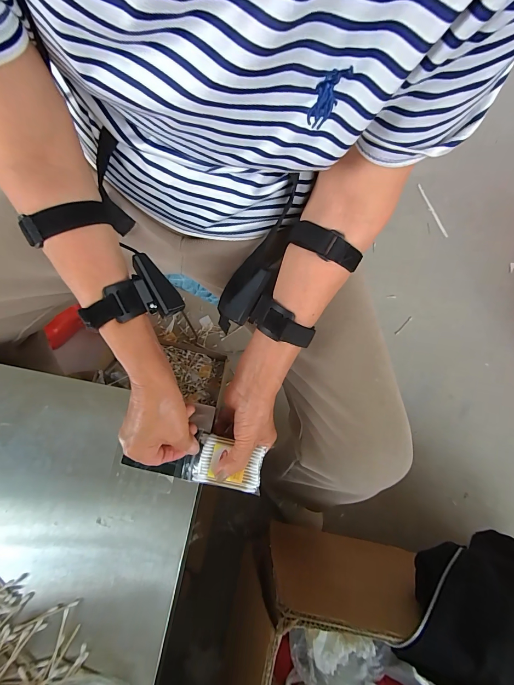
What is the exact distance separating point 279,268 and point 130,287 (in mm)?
157

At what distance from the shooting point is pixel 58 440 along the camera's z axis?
0.40 meters

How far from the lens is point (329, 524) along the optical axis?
2.675 ft

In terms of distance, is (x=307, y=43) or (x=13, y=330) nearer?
(x=307, y=43)

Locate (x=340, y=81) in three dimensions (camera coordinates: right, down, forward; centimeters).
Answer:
(4.8, -14.9, 19.2)

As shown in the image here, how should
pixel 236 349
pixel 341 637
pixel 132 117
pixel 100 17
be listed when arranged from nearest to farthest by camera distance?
pixel 100 17 < pixel 132 117 < pixel 341 637 < pixel 236 349

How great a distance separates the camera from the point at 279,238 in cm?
35.9

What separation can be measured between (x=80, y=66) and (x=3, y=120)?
78 millimetres

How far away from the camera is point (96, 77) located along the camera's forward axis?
21.0 centimetres

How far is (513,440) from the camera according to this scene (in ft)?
2.97

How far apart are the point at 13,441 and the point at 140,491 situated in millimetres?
176

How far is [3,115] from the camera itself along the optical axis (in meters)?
0.23

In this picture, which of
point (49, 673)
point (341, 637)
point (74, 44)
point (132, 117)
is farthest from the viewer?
point (341, 637)

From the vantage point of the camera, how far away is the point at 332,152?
8.97 inches

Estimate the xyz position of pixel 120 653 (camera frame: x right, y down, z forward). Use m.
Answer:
(-0.152, 0.348, 0.344)

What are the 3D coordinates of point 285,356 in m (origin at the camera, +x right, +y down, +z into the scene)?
(0.031, 0.016, 0.350)

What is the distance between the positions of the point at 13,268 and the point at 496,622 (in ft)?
2.54

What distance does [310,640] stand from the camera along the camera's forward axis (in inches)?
17.98

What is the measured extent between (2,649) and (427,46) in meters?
0.63

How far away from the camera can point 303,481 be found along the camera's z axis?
52.2cm

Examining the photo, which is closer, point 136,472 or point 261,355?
point 261,355

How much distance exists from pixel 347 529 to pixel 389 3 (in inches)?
35.69

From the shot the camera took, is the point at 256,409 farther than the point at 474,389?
No
